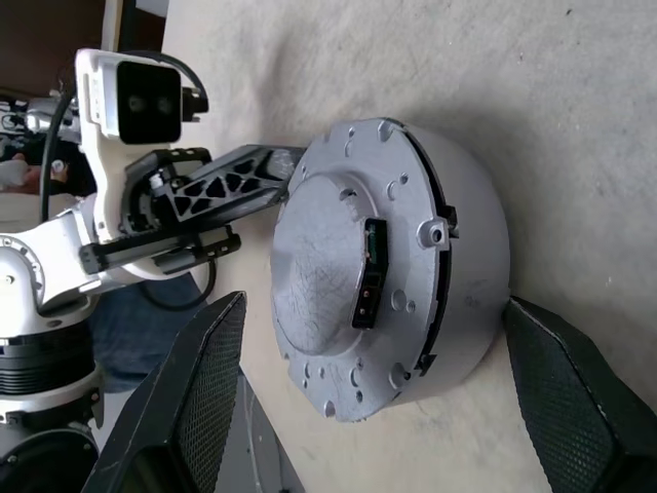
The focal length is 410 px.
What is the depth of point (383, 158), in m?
0.104
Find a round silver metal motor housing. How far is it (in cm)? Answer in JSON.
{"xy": [373, 169], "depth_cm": 10.7}
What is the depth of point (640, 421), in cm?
6.2
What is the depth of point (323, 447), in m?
0.184
